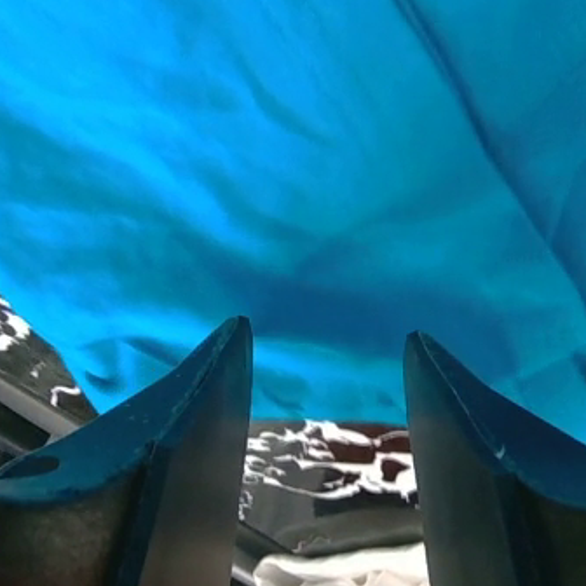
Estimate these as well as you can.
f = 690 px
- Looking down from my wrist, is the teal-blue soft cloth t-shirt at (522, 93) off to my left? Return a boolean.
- False
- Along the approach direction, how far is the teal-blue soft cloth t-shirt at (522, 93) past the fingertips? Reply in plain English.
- 23 millimetres from the fingertips.
